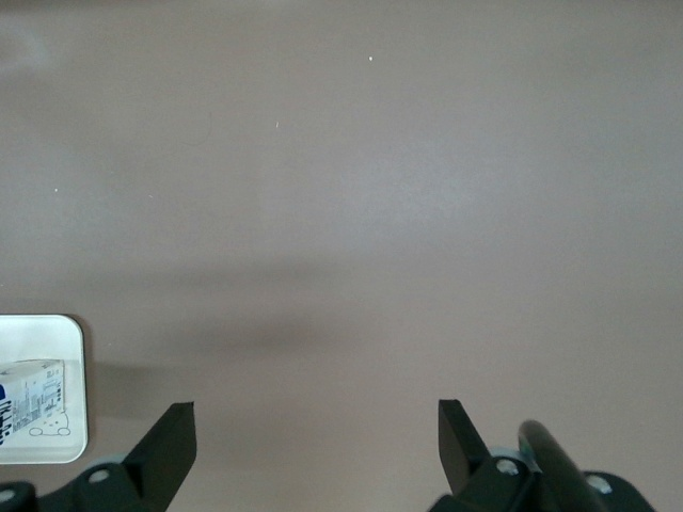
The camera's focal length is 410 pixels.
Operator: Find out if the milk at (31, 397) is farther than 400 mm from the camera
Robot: yes
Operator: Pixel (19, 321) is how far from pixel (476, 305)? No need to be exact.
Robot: 658 mm
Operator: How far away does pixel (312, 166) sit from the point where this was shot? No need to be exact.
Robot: 577 mm
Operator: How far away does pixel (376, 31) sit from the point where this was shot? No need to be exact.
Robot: 562 mm
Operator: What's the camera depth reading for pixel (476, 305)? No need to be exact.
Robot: 591 mm
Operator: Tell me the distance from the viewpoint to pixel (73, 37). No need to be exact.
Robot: 564 mm
